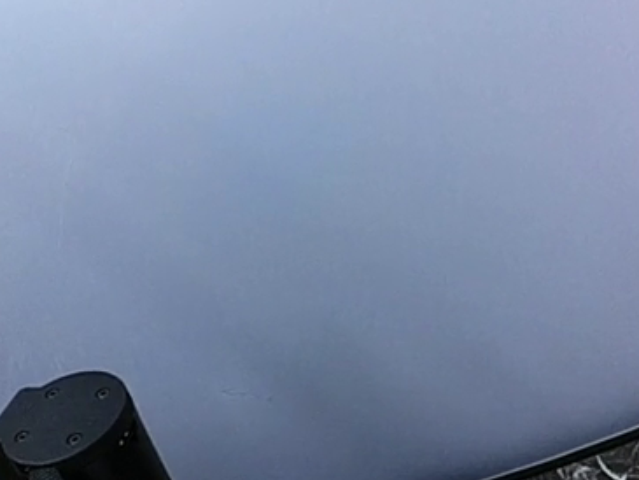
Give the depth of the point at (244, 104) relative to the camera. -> 40.9 cm.
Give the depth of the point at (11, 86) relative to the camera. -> 38.7 cm.
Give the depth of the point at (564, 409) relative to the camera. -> 53.9 cm.
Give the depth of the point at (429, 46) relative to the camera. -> 40.2 cm.
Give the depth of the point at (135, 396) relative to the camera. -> 49.5 cm.
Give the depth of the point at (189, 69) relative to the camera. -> 39.6 cm.
